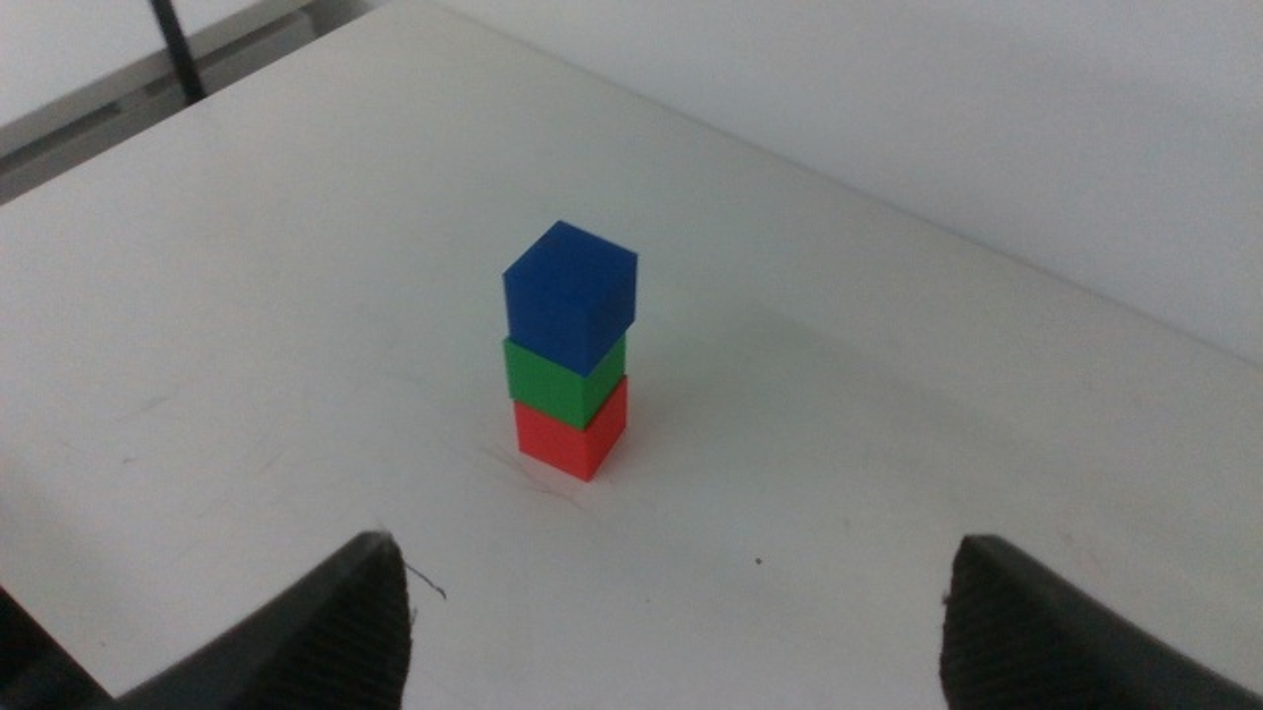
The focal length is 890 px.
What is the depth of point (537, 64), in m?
0.866
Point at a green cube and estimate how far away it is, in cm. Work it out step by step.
Pixel: (549, 387)
Opposite edges: (509, 385), (615, 382)
Apparent span = √((615 − 509)² + (385 − 382)²) = 106 px
True span ≈ 6.2 cm
Distance from the camera = focal length × true span / apparent span = 890 × 6.2 / 106 = 52.1 cm
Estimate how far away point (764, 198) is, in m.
0.742
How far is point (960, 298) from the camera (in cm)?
67.1
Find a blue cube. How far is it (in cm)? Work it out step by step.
Pixel: (573, 277)
Opposite edges: (512, 267), (629, 325)
Apparent span = √((629 − 512)² + (325 − 267)²) = 131 px
True span ≈ 7.0 cm
Distance from the camera = focal length × true span / apparent span = 890 × 7.0 / 131 = 47.6 cm
